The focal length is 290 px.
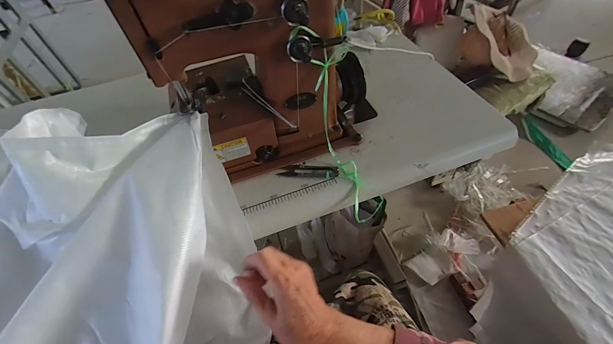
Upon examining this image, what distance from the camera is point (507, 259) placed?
23.42 inches

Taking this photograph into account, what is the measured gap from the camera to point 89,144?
0.356 metres

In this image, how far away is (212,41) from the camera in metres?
0.358

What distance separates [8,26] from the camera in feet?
4.802

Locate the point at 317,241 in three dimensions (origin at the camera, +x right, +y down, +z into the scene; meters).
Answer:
(0.045, 0.274, 1.137)

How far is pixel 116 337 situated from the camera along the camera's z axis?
357mm

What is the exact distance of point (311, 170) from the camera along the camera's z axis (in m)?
0.477

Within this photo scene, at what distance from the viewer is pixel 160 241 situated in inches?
13.43

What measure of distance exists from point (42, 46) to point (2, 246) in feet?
6.241

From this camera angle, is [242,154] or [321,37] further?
[242,154]

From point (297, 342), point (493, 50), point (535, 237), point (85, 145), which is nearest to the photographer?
point (297, 342)

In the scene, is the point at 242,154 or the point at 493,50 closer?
the point at 242,154

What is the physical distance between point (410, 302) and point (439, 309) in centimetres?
9.8

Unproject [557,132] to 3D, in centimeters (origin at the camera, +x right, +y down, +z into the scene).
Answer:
(130.5, -20.8, 149.3)

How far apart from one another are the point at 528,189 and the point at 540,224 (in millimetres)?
826

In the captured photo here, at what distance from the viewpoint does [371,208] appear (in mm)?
957

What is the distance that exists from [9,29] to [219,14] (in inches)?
74.84

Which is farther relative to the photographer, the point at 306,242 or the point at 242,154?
the point at 306,242

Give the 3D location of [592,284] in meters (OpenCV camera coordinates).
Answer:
(0.538, 0.212, 0.540)

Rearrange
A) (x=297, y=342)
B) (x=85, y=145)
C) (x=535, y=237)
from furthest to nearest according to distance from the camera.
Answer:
(x=535, y=237), (x=85, y=145), (x=297, y=342)

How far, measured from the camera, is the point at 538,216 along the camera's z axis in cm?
63.5

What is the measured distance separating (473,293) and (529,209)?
17.58 inches

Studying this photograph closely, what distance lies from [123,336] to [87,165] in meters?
0.218
